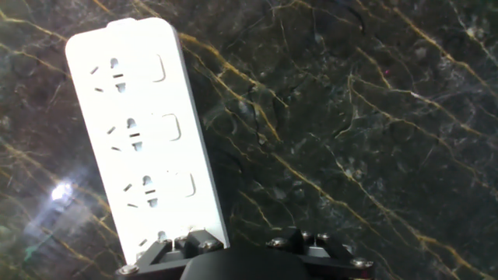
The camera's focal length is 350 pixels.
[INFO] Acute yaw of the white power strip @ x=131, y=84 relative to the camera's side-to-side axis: 77 degrees
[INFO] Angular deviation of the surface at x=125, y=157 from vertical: 89 degrees
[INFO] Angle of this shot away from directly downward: 8 degrees
